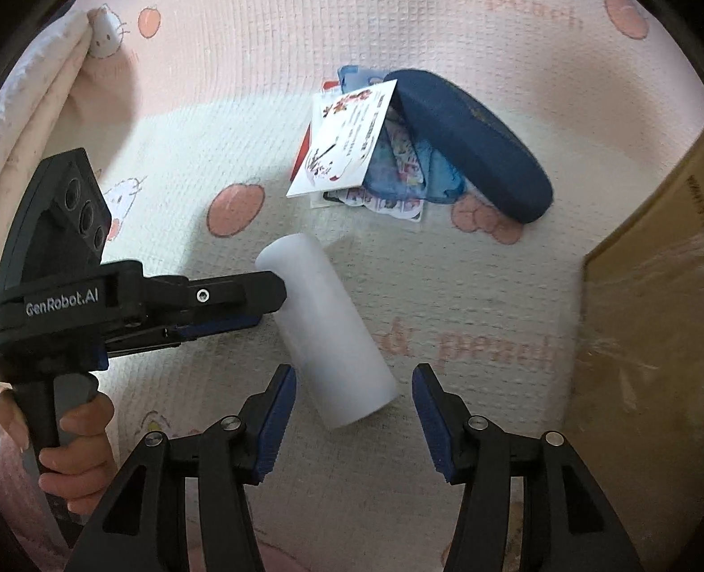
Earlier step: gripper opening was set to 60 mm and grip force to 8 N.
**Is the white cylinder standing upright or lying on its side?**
The white cylinder is lying on its side.

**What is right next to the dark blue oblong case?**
A small pile of cards and blue packets is right next to the dark blue case.

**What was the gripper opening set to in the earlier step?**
60 mm

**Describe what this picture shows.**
A hand-held black gripper reaches toward a white cylinder on a pale patterned fabric, with a dark blue case, some cards and packets, and a cardboard box nearby, while another gripper's jaws show at the bottom edge.

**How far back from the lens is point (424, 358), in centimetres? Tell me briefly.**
Point (424, 358) has a depth from the camera of 18.4 centimeters.

